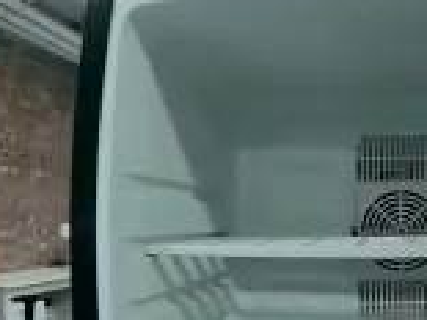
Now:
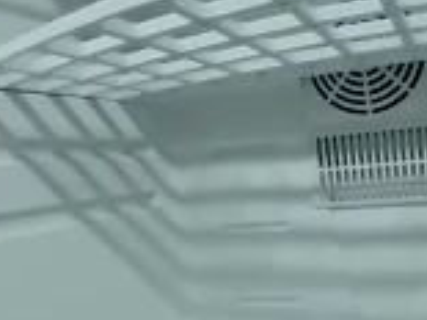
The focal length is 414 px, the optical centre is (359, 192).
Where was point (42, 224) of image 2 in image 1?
out of view
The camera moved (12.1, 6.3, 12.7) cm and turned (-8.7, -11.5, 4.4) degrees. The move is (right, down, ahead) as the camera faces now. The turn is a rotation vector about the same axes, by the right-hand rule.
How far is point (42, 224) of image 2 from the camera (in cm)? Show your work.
In image 1: out of view, so can't triangulate
Estimated depth ≈ 21.0 cm
